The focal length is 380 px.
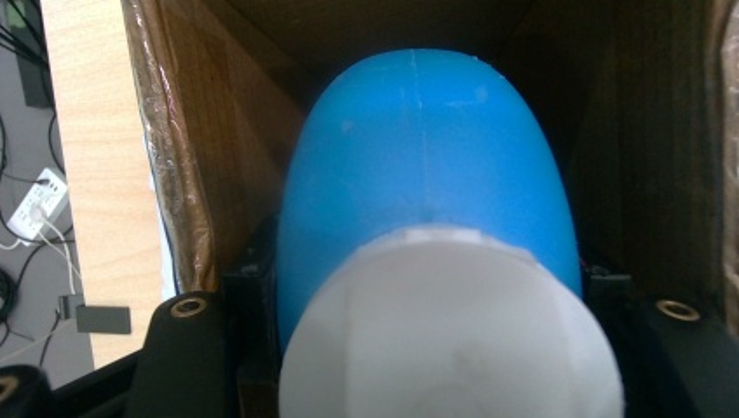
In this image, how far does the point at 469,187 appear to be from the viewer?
0.076 metres

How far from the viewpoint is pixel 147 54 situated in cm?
7.0

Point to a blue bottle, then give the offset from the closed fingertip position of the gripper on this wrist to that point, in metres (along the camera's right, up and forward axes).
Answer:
[427,164], offset (0.002, 0.017, -0.036)

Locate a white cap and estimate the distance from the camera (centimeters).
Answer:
[448, 331], 5.8 centimeters

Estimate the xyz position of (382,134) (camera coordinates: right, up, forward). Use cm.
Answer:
(0.3, 1.6, 8.0)

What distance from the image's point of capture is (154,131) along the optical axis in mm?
72

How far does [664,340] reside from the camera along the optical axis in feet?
0.208

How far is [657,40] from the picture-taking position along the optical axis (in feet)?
0.229

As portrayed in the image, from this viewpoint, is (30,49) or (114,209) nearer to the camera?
(114,209)

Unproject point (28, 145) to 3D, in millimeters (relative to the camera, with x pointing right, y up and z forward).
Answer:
(-946, 178, 1042)

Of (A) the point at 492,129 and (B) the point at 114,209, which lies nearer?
(A) the point at 492,129

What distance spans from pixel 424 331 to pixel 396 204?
1.03 inches

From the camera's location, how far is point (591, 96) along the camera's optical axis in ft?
0.318

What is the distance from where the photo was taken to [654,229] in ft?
0.228

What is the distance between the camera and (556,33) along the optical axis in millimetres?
108

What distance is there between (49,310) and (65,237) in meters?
0.229

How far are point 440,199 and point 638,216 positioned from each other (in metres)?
0.039

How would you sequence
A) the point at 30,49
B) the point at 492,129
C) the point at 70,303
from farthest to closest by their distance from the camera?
1. the point at 30,49
2. the point at 70,303
3. the point at 492,129

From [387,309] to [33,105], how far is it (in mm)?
1347
